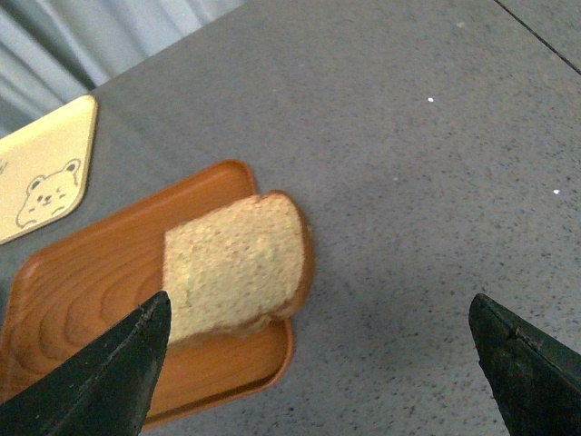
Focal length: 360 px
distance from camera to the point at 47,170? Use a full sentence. The point at 47,170 is at a depth of 51.9 centimeters.
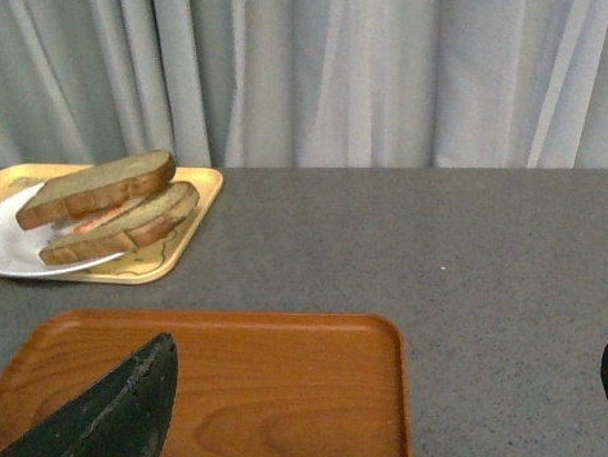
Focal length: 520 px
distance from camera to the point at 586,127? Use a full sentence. The point at 586,127 is at a depth of 61.3 centimeters.
